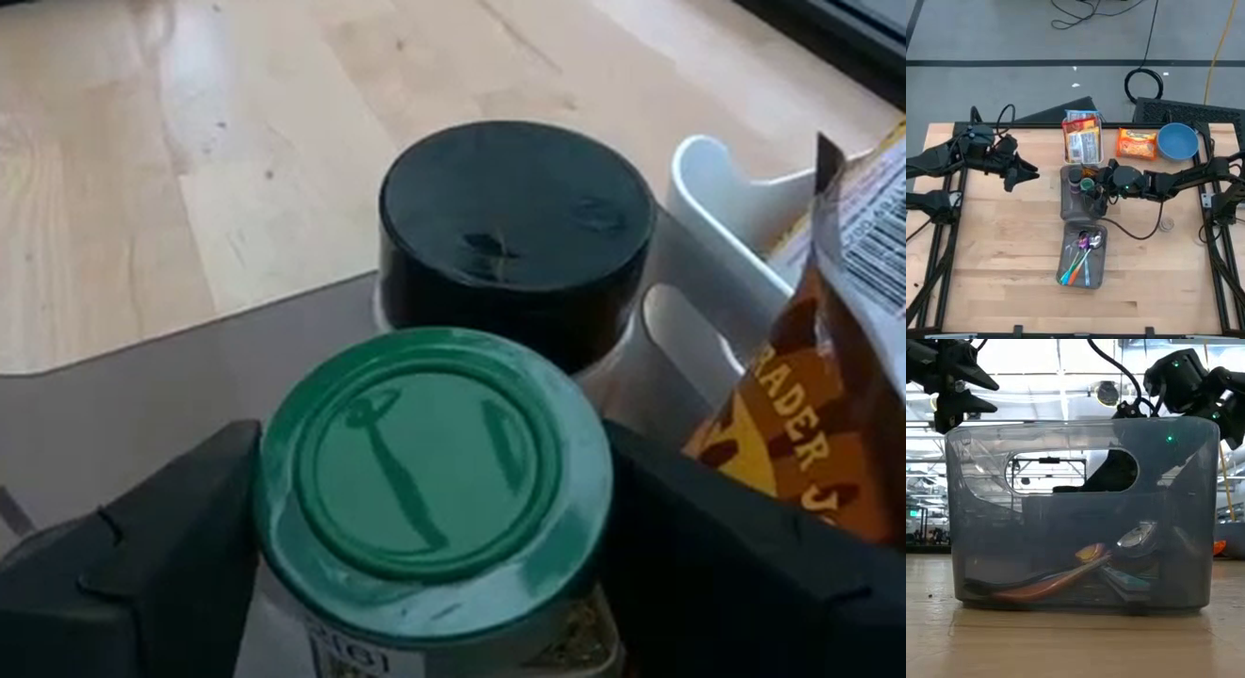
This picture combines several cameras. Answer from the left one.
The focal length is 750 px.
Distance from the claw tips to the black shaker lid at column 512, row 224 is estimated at four centimetres.
